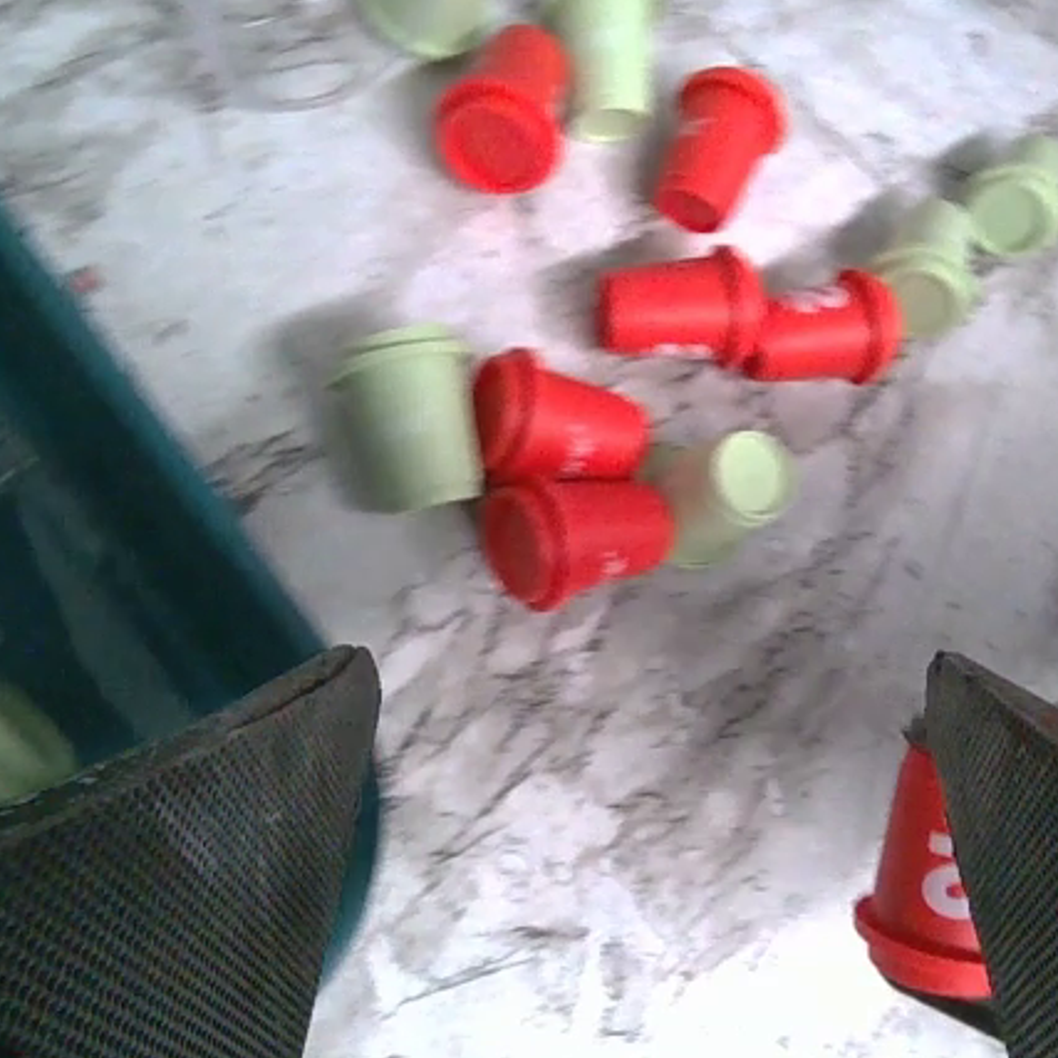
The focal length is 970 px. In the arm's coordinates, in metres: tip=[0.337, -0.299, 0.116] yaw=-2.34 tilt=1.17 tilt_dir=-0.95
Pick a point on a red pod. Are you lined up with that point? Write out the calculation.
Red pod: pixel (496, 122)
Spot straight below the gripper: (467, 726)
Offset right in the picture ≈ -0.005 m (as if seen from straight overhead; perspective puts the point's pixel right of the landing spot)
Offset up in the picture ≈ 0.162 m
Picture right, in the arm's axes = (cos(yaw), sin(yaw)) = (cos(-2.34), sin(-2.34)) = (-0.696, -0.718)
Picture up, in the arm's axes = (-sin(yaw), cos(yaw)) = (0.718, -0.696)
Move = offset right × picture right + offset up × picture up = -0.005 × (-0.696, -0.718) + 0.162 × (0.718, -0.696) = (0.120, -0.109) m
Goal = tip + move = (0.337, -0.299) + (0.120, -0.109) = (0.457, -0.408) m
Length of the move = √(0.120² + (-0.109)²) = 0.162 m
Lined up (within 0.02 m)? 0.162 ≥ 0.02, so no
